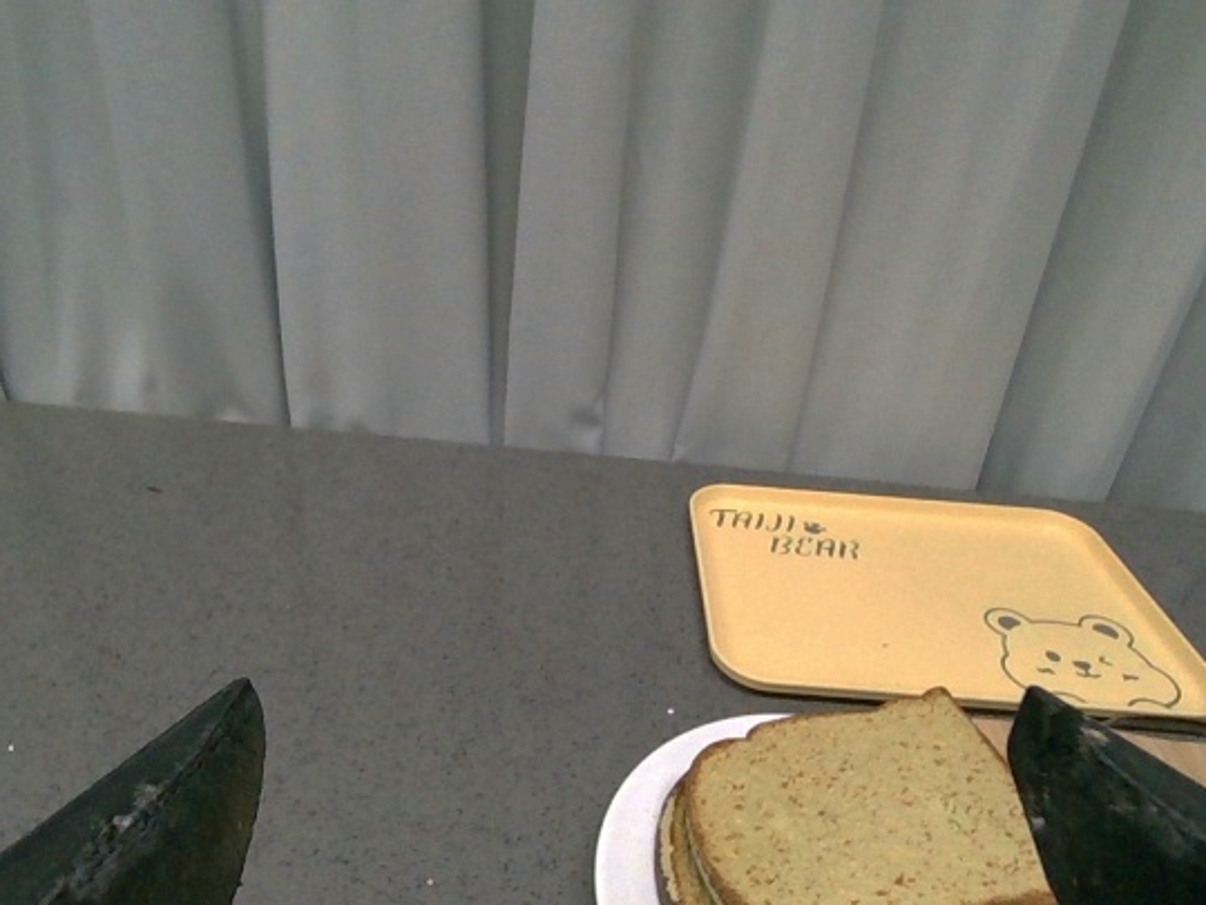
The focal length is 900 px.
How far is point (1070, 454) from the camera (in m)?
0.730
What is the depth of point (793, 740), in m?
0.394
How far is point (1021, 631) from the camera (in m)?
0.584
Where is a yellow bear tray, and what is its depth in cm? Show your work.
Pixel: (874, 597)
Opposite edges: (702, 584), (1168, 619)
Apparent size = √((1168 − 702)² + (619 − 584)²) = 467 px
Actual size ≈ 31.0 cm
Distance = focal length × actual size / apparent size = 900 × 31.0 / 467 = 59.7 cm
